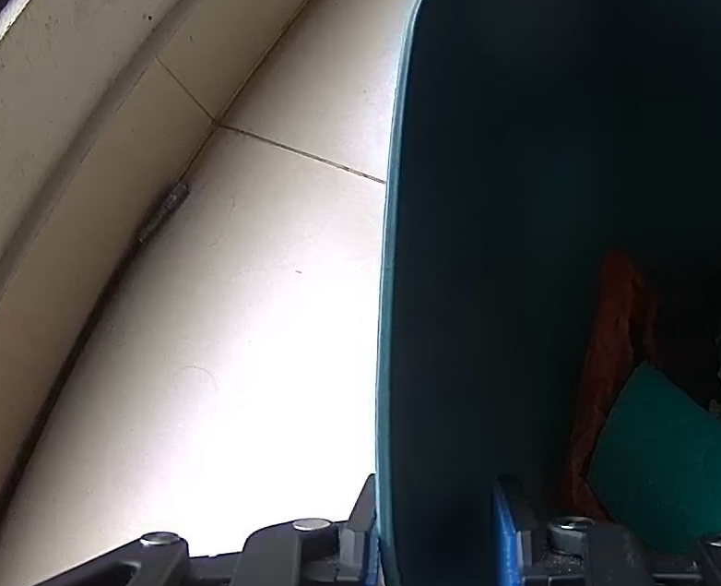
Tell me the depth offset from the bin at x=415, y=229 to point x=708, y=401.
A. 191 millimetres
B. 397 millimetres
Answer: A.
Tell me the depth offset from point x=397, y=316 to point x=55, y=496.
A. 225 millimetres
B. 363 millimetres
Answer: B.
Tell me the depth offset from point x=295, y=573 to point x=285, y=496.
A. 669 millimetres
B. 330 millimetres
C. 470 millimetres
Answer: B.
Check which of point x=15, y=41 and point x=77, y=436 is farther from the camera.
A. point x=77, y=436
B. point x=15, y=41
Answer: A.
